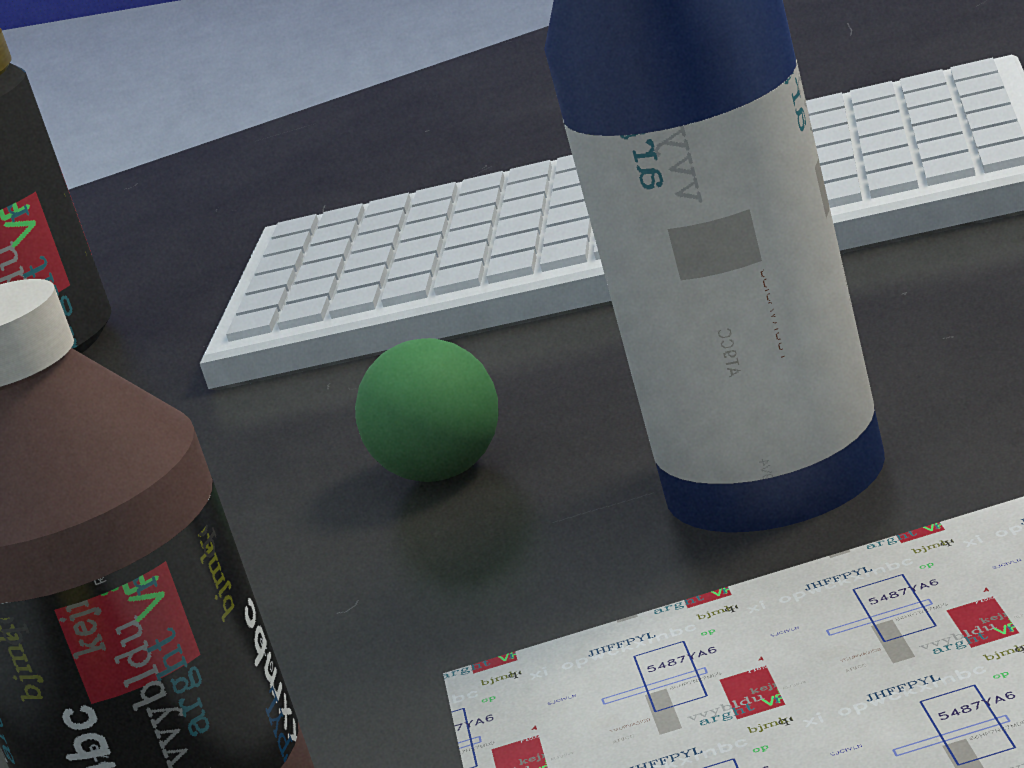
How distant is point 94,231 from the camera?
40.57 inches

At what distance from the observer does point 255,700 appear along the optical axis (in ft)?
1.750

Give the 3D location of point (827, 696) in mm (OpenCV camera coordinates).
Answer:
(73, 72, 535)

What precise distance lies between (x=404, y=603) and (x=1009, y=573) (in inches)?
6.53

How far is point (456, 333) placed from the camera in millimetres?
796

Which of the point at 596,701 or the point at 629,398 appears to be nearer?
the point at 596,701

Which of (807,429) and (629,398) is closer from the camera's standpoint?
(807,429)

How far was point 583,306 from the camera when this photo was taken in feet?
2.588

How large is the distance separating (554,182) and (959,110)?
151 mm

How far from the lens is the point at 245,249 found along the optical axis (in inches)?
37.40

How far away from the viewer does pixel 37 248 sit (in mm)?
861

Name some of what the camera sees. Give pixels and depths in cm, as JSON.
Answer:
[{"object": "ball", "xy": [426, 410], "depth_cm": 67.2}]

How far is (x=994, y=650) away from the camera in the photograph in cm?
53.4

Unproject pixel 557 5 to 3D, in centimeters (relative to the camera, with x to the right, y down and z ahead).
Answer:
(1.1, -9.5, 58.4)

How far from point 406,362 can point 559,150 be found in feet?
0.981

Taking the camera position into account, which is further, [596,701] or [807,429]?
[807,429]

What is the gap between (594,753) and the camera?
1.768 feet

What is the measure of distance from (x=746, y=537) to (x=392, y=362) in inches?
4.98
